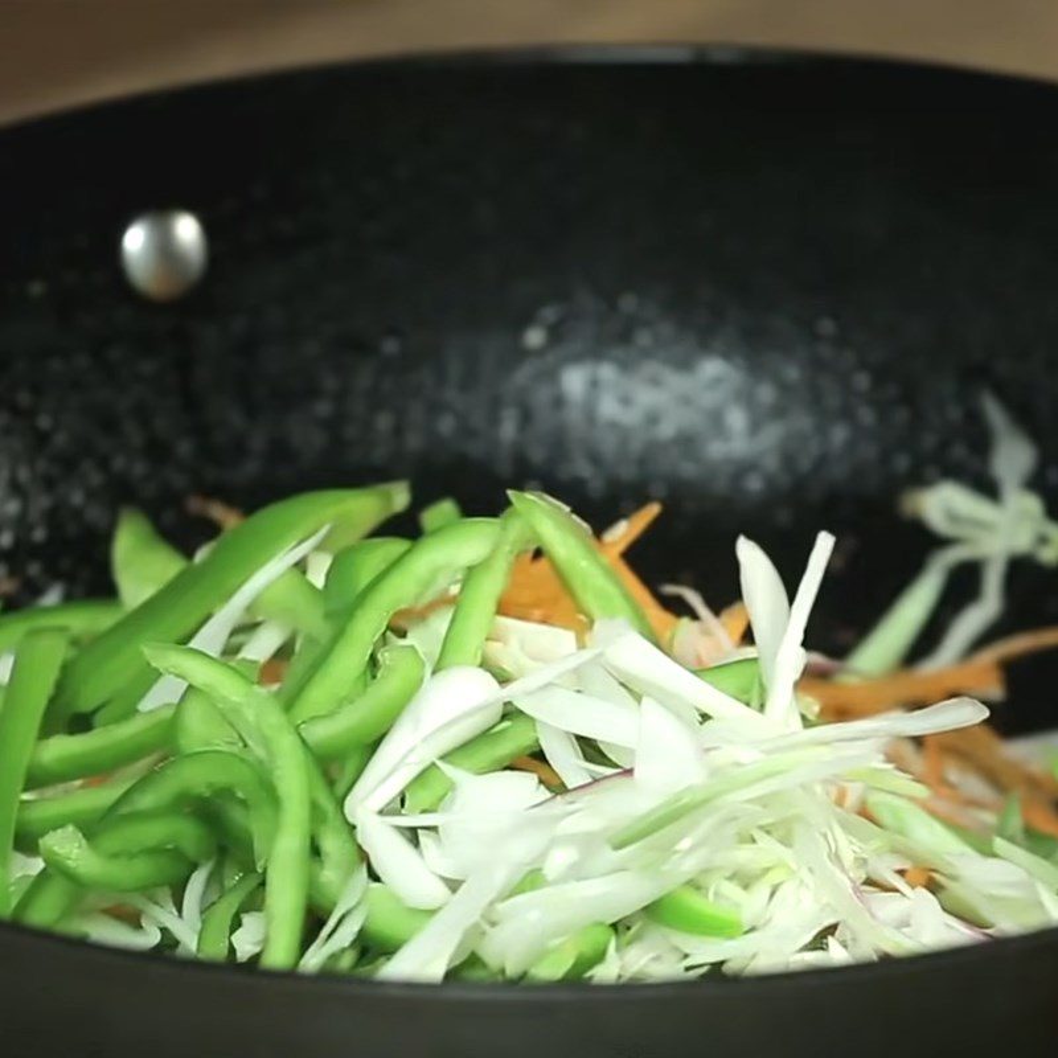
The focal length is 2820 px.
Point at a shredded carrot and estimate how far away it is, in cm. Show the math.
Position in the image: (906, 688)
Edge pixels: (808, 696), (1001, 677)
Apparent size = sqrt((1001 - 808)^2 + (696 - 677)^2) = 194 px
Actual size: about 3.6 cm
Depth = focal length * actual size / apparent size = 2820 * 3.6 / 194 = 52.3 cm
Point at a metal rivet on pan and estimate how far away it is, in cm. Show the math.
Position in the image: (164, 253)
Edge pixels: (151, 299), (179, 209)
Apparent size = sqrt((179 - 151)^2 + (299 - 209)^2) = 94 px
Actual size: about 1.9 cm
Depth = focal length * actual size / apparent size = 2820 * 1.9 / 94 = 57.0 cm
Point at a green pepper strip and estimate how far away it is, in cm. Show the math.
Position in the image: (216, 587)
Edge pixels: (54, 704), (404, 484)
Apparent size = sqrt((404 - 54)^2 + (704 - 484)^2) = 413 px
Actual size: about 6.6 cm
Depth = focal length * actual size / apparent size = 2820 * 6.6 / 413 = 45.1 cm
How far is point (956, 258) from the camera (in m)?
0.561
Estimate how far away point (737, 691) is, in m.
0.426
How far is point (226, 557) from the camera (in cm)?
45.5
